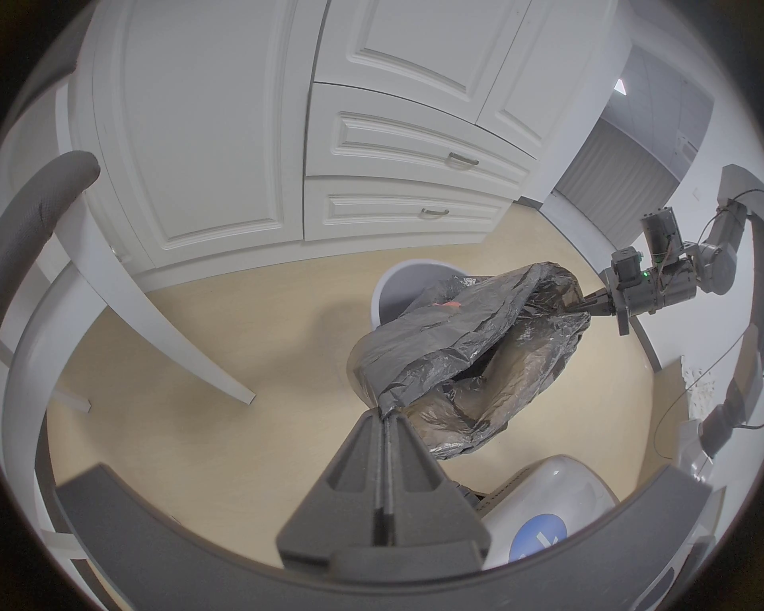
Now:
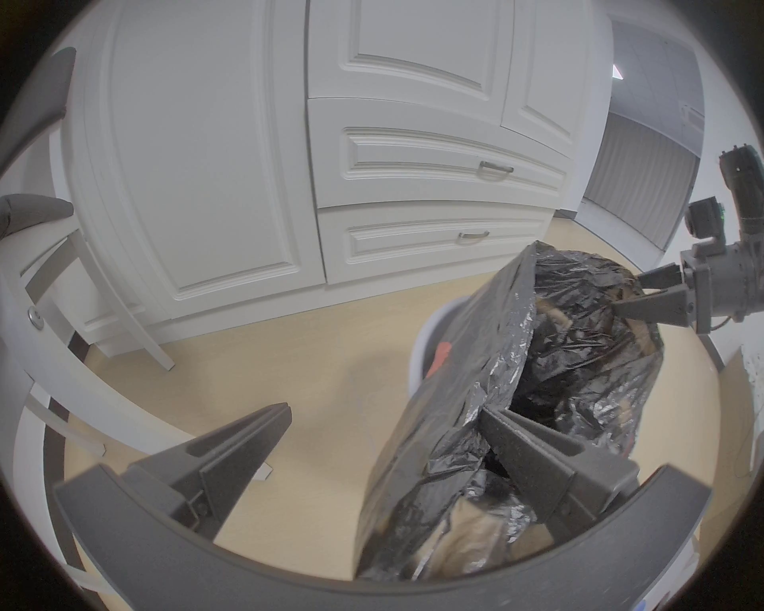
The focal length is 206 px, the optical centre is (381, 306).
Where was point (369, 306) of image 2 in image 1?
[338, 262]
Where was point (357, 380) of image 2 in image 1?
[326, 322]
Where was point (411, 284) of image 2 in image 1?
[376, 247]
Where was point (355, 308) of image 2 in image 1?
[325, 263]
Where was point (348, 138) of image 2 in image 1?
[341, 120]
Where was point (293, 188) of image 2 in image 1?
[286, 156]
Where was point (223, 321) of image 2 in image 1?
[204, 269]
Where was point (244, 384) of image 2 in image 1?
[228, 325]
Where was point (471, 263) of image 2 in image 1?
[430, 235]
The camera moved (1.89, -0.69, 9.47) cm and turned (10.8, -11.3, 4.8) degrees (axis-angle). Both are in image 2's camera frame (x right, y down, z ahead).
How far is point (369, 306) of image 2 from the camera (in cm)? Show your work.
Match in image 1: (338, 262)
Lens distortion: small
Without the rotation = (338, 262) rotated by (-10.8, 11.3, -4.8) degrees = (378, 304)
Disparity in x = 378 - 369 = 9 px, too small to triangulate
Depth by eye ≈ 54.3 cm
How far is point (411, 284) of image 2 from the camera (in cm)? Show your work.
Match in image 1: (376, 247)
Lens distortion: small
Without the rotation = (376, 247) rotated by (-10.8, 11.3, -4.8) degrees = (413, 286)
Disparity in x = 413 - 411 = 2 px, too small to triangulate
Depth by eye ≈ 58.5 cm
